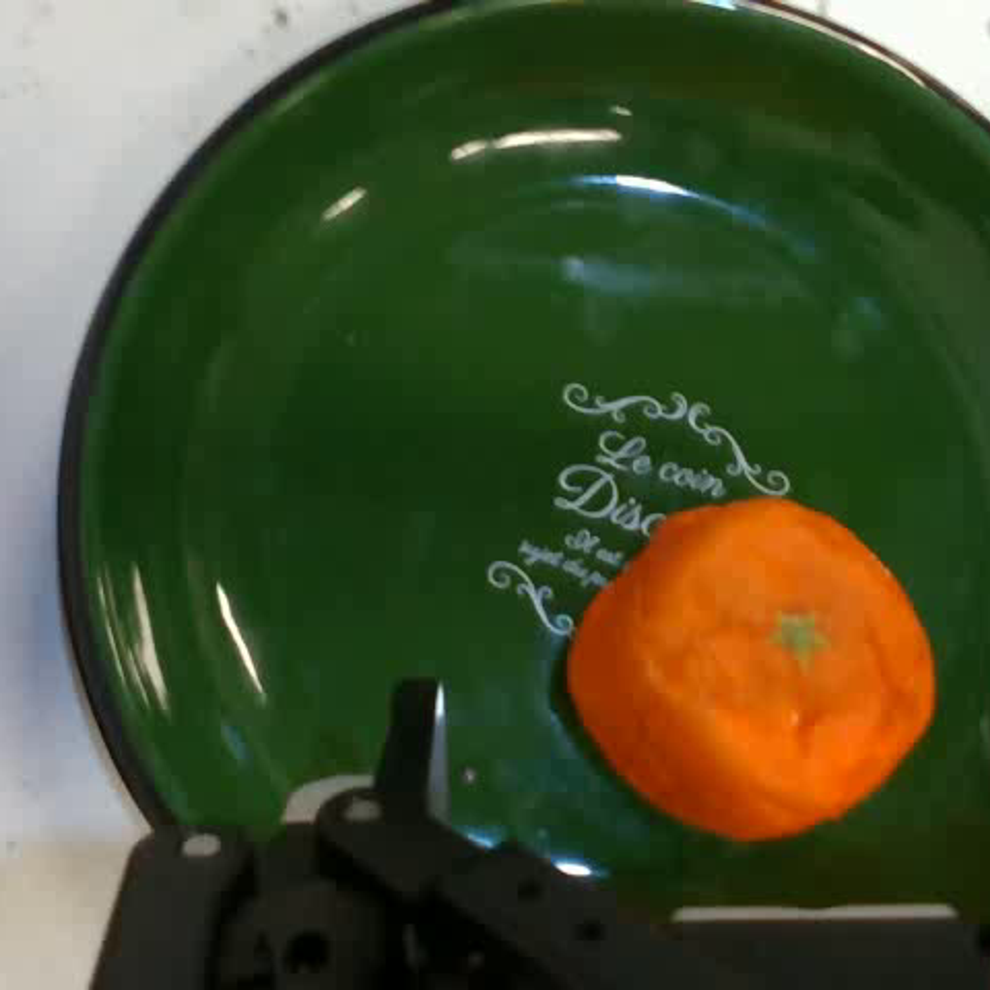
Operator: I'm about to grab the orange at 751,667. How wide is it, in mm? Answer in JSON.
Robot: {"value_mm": 64}
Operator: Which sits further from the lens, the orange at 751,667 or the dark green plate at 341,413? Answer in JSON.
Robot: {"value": "dark green plate"}
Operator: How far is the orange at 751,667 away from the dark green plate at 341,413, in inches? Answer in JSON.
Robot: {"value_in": 4.1}
